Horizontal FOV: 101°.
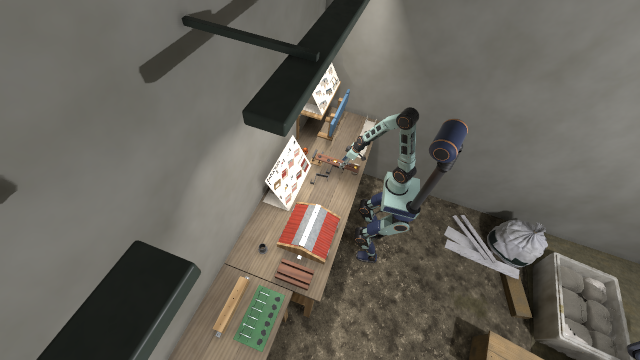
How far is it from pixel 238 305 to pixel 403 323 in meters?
1.412

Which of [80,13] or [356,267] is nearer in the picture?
[80,13]

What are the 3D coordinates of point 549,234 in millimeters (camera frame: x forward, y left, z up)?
(2753, -2359, -560)

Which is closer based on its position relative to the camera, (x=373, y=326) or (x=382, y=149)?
(x=373, y=326)

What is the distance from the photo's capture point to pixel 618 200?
7.183ft

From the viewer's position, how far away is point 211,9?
815mm

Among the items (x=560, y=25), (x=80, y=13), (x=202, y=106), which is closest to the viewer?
(x=80, y=13)

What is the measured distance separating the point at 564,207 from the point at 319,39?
2.857 m

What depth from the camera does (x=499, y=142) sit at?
7.073ft

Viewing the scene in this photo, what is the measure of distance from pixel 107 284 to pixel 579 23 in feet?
7.357

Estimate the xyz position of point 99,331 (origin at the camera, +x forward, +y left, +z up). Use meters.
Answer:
(0.315, 0.260, -0.178)

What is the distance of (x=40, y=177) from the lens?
1.715 feet

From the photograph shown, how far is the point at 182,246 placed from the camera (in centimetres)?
108.7

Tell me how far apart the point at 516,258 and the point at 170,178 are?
2.808 metres

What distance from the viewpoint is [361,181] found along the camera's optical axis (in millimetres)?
2953

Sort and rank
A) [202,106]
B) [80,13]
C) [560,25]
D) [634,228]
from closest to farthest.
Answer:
[80,13] → [202,106] → [560,25] → [634,228]

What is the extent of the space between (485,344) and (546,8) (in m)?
2.181

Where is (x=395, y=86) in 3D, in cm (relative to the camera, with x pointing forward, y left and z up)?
(209.3, -59.0, 73.1)

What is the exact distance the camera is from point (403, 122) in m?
1.350

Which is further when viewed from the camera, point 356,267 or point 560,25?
point 356,267

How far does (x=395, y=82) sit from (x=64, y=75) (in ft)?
6.467

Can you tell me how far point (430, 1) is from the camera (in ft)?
5.262

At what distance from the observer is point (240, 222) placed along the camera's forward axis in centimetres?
161.3
